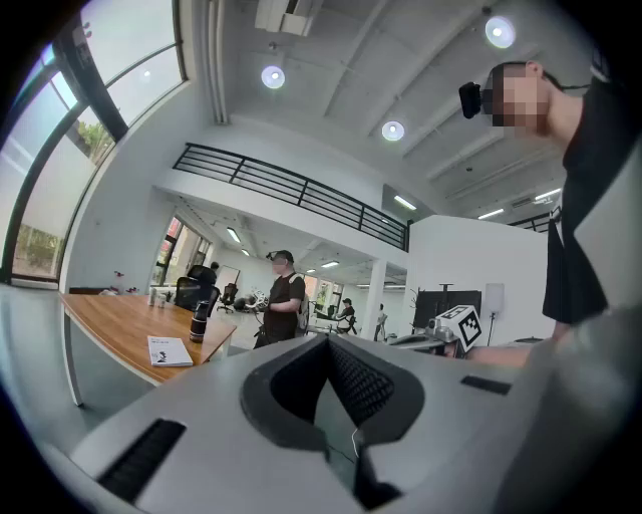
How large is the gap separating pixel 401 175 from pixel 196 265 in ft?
18.902

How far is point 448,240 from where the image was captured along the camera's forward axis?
2765 millimetres

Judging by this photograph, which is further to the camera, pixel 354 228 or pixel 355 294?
pixel 355 294

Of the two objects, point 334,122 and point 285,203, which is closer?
point 285,203

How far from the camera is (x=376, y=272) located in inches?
132.49

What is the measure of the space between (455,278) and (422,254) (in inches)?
41.95

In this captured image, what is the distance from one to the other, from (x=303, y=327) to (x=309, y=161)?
3698mm

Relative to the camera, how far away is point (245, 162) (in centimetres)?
282.3

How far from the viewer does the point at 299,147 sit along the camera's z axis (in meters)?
3.352

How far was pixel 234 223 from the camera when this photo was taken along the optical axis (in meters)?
3.732

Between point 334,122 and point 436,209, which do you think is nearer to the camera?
point 334,122

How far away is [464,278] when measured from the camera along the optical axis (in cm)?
221.6

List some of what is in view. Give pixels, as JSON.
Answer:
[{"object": "book", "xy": [169, 350]}]

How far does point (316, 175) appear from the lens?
340.3 centimetres

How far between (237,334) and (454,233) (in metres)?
5.684

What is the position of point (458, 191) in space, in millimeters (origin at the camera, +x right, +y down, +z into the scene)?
(5426, -2771, 4630)

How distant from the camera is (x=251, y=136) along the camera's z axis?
117.92 inches

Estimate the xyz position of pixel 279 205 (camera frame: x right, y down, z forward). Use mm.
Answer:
(-872, -1052, 2771)
